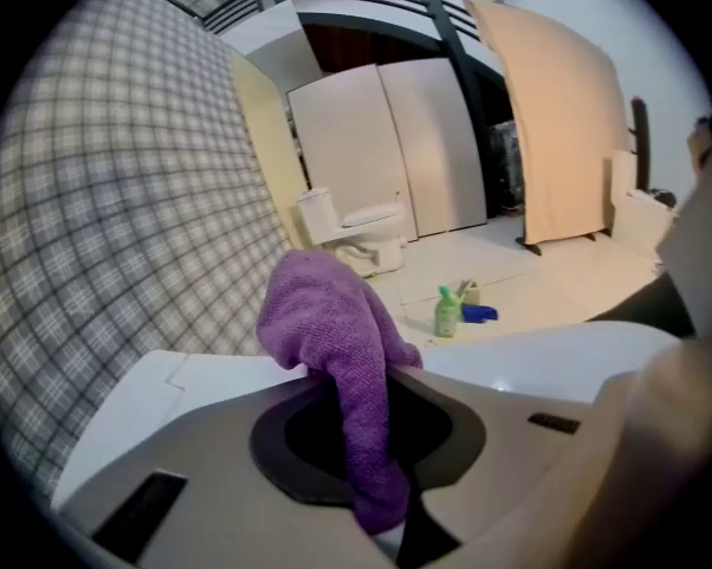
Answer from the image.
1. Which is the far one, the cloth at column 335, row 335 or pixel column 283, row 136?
Pixel column 283, row 136.
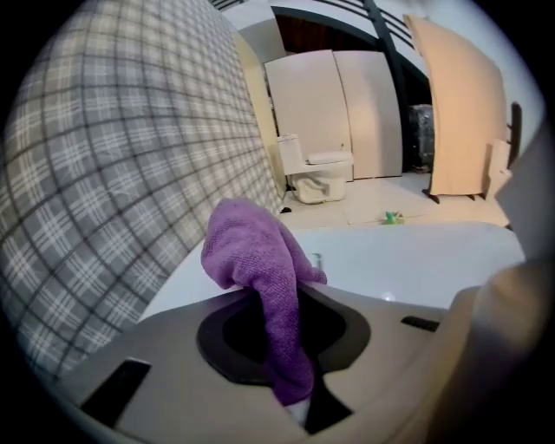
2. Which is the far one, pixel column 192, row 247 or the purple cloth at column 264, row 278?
Pixel column 192, row 247.
